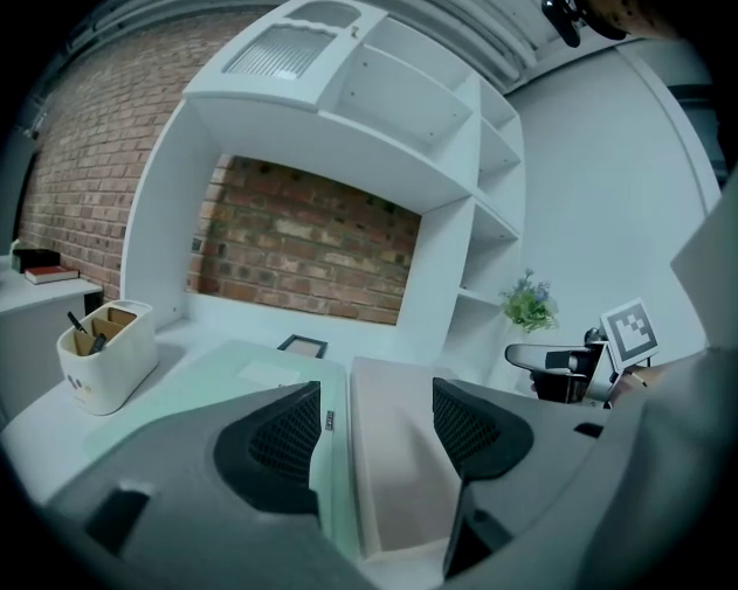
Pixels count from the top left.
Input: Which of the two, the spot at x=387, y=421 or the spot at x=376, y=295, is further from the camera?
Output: the spot at x=376, y=295
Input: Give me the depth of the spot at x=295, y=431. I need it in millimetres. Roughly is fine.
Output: approx. 65 mm
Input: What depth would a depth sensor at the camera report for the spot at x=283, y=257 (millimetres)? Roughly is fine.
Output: approx. 535 mm
